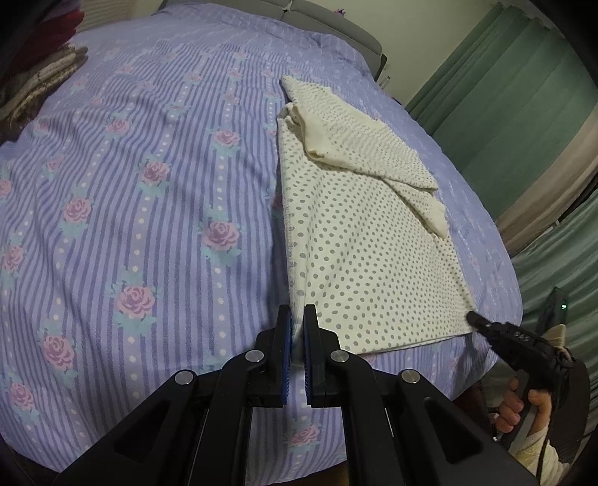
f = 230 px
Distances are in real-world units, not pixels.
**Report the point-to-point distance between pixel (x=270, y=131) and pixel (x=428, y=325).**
Around 241 mm

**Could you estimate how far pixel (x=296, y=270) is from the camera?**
Around 137 mm

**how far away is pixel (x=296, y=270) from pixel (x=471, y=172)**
Around 1788 mm

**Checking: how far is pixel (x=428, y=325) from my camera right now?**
Around 183 mm

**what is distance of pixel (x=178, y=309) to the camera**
Around 111 mm

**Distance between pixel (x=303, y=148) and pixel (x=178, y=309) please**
Around 174 mm

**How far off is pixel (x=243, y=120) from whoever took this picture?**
Around 194 mm

